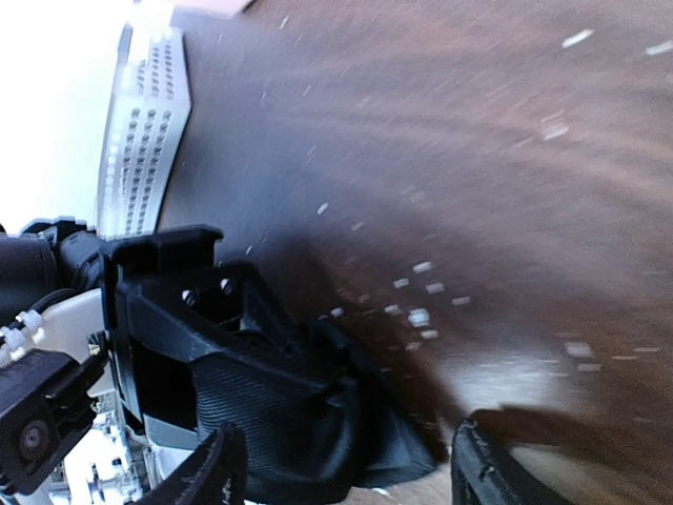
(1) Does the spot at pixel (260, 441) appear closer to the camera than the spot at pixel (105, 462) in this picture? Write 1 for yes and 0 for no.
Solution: 1
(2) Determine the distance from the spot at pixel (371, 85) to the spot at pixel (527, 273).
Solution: 3.3 in
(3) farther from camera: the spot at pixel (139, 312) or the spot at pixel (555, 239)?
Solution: the spot at pixel (139, 312)
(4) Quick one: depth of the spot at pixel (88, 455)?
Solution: 97.1 in
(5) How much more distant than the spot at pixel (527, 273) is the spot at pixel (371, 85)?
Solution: 1.6 in
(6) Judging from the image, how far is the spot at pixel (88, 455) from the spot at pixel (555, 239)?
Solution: 157.5 in
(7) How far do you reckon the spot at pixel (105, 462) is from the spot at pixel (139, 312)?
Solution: 150.2 in
